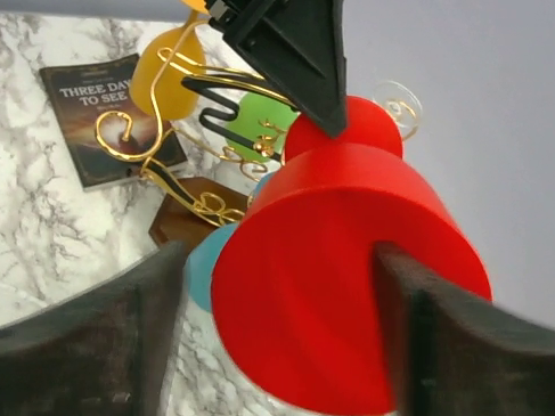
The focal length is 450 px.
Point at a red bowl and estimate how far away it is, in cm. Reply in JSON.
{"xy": [293, 308], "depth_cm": 14.1}
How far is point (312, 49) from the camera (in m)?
0.255
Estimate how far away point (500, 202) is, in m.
0.650
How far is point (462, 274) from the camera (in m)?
0.131
